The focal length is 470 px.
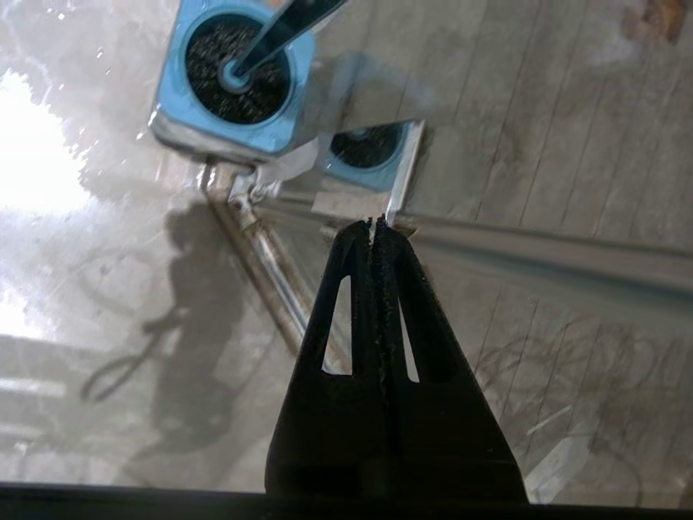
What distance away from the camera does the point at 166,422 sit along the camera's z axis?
0.507 metres

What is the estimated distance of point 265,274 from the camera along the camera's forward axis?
1.627 feet

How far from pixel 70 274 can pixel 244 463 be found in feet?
0.968

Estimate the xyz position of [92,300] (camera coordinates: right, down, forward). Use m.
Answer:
(-0.258, 0.041, 0.457)

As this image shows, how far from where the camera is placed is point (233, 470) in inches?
21.57

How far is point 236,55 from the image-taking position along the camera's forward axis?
1.046 ft

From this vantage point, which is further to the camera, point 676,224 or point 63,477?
point 676,224

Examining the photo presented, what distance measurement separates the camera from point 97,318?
0.462 m

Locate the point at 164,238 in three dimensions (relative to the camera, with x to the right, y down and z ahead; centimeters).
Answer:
(-19.2, -2.3, 47.8)

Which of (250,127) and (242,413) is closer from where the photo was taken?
(250,127)

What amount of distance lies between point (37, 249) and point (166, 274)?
12.1 centimetres

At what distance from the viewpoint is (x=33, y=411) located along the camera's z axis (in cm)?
44.6

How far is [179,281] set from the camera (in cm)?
49.2

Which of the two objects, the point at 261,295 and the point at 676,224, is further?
the point at 676,224

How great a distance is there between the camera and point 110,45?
429 millimetres

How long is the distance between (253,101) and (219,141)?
0.124 ft

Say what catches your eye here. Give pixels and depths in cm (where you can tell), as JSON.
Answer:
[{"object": "metal shower rail", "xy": [582, 253]}, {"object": "brush holder", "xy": [234, 79], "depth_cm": 32.2}]

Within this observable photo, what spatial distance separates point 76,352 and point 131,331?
54 mm
